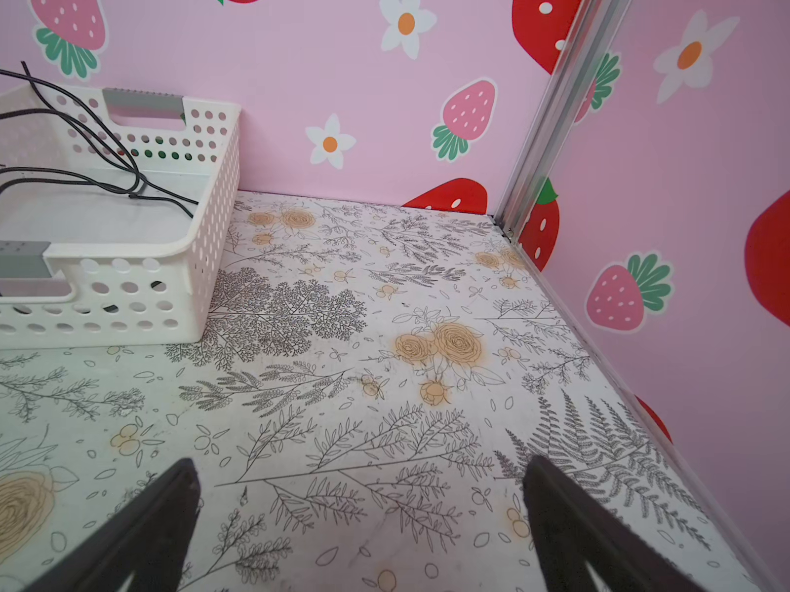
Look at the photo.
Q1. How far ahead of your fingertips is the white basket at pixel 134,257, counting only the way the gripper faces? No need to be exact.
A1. 10 centimetres forward.

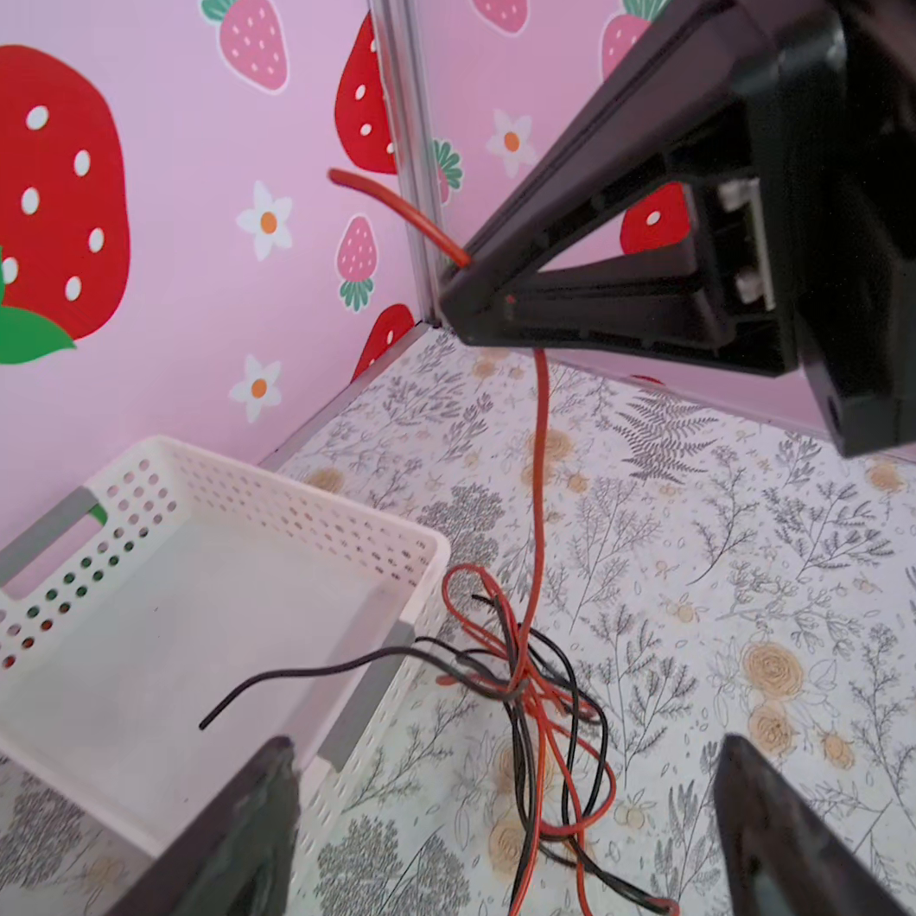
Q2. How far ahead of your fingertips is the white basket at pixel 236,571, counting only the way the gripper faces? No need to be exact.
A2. 32 centimetres forward.

